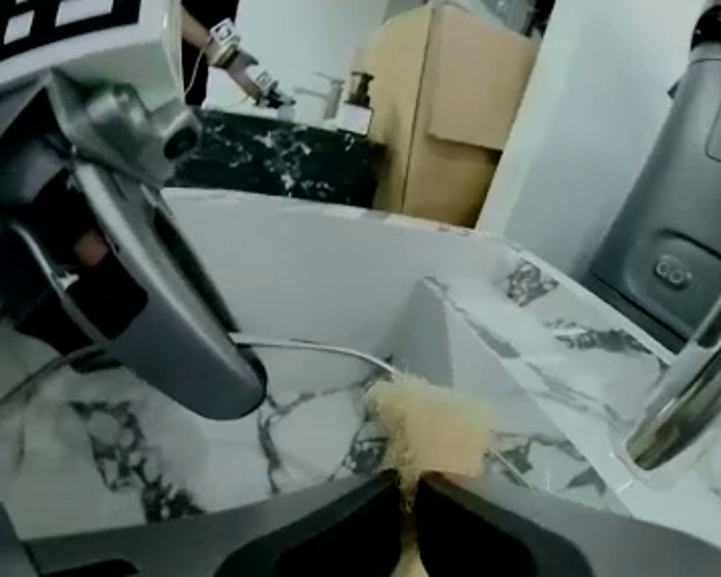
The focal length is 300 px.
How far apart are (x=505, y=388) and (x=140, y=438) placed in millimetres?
277

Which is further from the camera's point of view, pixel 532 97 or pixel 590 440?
pixel 532 97

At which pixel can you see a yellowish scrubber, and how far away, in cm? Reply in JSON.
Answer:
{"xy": [425, 422], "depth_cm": 10.7}

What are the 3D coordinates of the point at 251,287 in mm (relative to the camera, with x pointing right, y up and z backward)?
(-76, 1, -211)

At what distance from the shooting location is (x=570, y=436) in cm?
12.6

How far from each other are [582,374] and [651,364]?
4.9cm

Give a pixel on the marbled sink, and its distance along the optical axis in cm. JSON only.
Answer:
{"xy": [548, 331], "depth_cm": 22.0}

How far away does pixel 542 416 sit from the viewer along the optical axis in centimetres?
14.2

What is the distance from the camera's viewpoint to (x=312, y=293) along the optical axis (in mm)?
234

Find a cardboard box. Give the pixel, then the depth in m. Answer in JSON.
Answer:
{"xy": [441, 103], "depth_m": 0.597}

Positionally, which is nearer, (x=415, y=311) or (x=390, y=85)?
(x=415, y=311)

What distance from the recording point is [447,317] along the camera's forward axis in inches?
8.68

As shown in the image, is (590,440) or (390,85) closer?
(590,440)

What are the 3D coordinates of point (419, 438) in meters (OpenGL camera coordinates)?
(0.021, -0.057, -0.104)

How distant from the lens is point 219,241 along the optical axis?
7.30 inches

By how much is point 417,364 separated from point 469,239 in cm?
12.3

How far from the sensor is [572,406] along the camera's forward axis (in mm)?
146

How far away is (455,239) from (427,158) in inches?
18.91

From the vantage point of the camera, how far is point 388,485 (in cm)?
9.2

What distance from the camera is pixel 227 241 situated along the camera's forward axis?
0.615 feet
